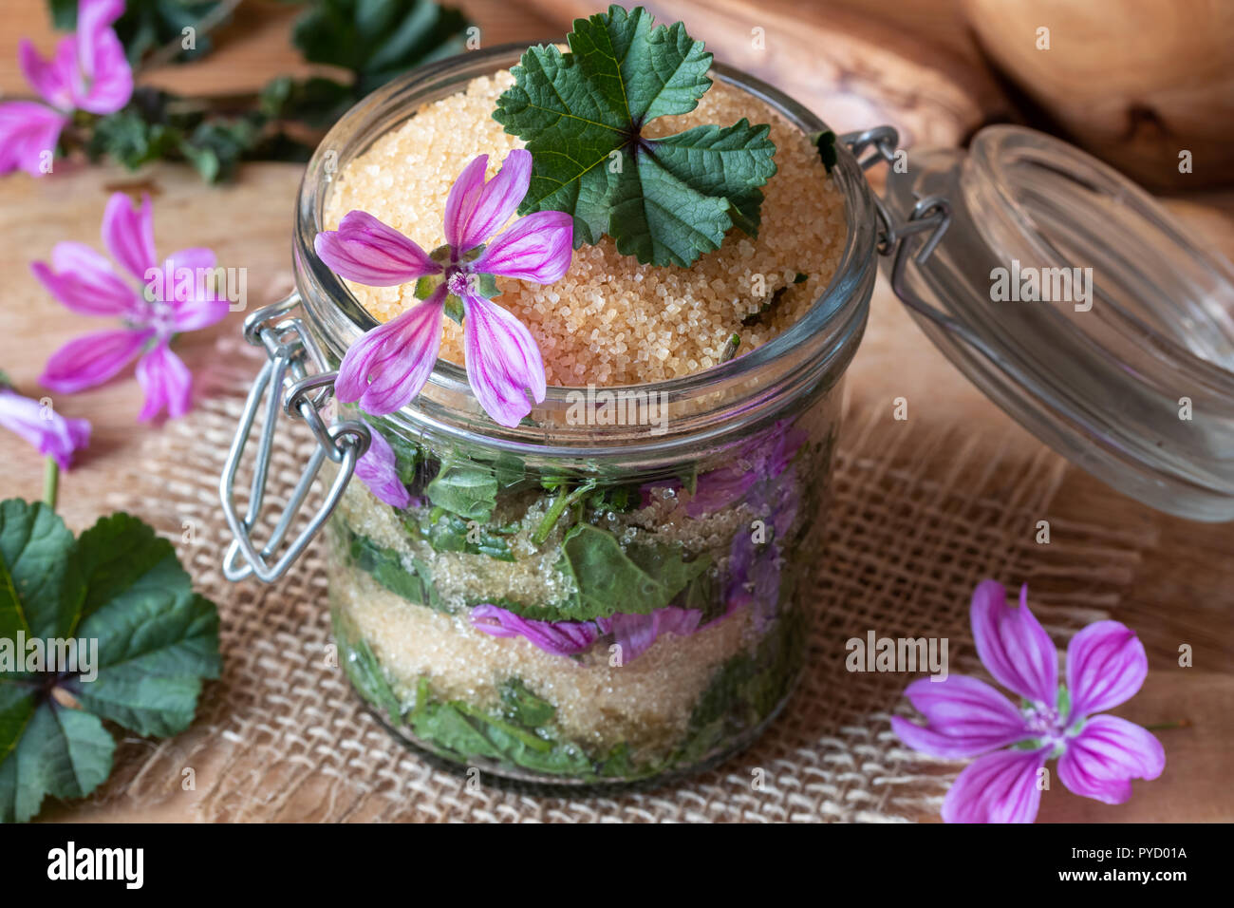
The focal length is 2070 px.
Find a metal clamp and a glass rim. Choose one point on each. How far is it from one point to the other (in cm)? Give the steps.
Metal clamp: pixel (292, 402), depth ~ 32.4 cm
Glass rim: pixel (451, 379), depth ~ 31.0 cm
Gap across the image ~ 2.6 cm
Depth gap = 32.4 - 31.0 = 1.4 cm
Straight-line distance = sqrt(gap across the image**2 + depth gap**2) = sqrt(2.6**2 + 1.4**2) = 3.0 cm
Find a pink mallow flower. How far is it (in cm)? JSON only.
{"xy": [451, 284], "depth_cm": 31.1}
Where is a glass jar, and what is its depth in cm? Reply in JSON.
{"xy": [576, 518], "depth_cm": 32.0}
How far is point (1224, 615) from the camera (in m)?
0.408
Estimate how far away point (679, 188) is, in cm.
31.7
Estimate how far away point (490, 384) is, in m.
0.303
